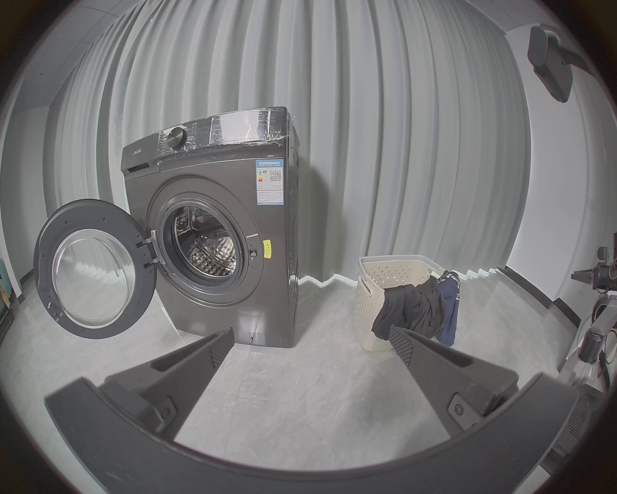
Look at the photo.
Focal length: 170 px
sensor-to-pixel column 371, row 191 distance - 848 mm.
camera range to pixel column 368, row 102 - 681 mm.
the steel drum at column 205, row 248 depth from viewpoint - 757 mm.
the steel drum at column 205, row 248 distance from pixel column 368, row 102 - 1135 mm.
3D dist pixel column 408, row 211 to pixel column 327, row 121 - 711 mm.
